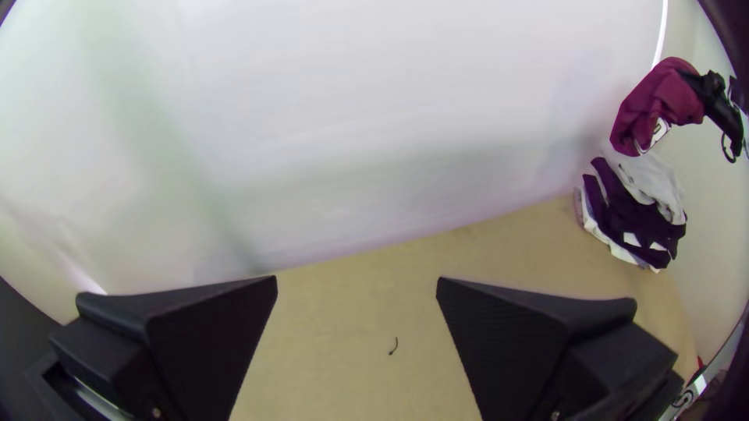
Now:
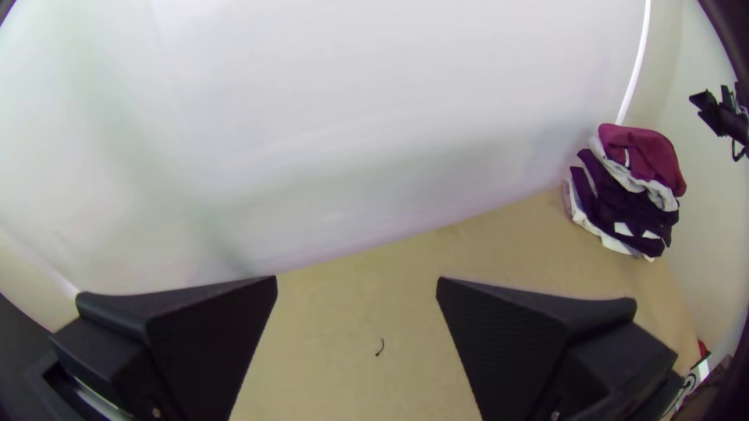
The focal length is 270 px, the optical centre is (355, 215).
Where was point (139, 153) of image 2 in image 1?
[150, 139]
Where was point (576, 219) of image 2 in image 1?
[587, 227]
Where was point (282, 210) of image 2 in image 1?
[295, 204]
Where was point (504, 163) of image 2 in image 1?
[517, 167]
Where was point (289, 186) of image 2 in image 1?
[304, 180]
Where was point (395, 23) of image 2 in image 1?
[422, 21]
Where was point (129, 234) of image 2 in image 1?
[135, 222]
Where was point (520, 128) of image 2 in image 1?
[534, 133]
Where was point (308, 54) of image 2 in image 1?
[333, 47]
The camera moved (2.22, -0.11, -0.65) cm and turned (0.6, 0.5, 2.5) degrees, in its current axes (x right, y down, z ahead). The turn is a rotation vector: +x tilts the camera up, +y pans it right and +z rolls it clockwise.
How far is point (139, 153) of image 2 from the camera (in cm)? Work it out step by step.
Same point in image 1: (150, 139)
Lens distortion: too large to triangulate
Estimated depth ≈ 31.5 cm
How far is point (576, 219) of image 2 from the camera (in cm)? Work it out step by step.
Same point in image 1: (587, 227)
Lens distortion: too large to triangulate
Estimated depth ≈ 46.7 cm
